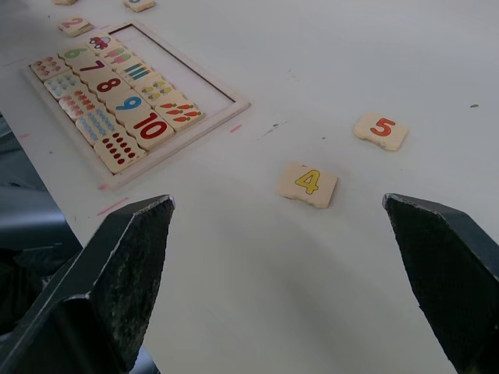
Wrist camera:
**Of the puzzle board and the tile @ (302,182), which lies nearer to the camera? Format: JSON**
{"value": "tile"}

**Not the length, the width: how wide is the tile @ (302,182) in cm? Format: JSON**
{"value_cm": 3.5}

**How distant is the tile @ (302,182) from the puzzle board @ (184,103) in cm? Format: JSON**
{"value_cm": 12.1}

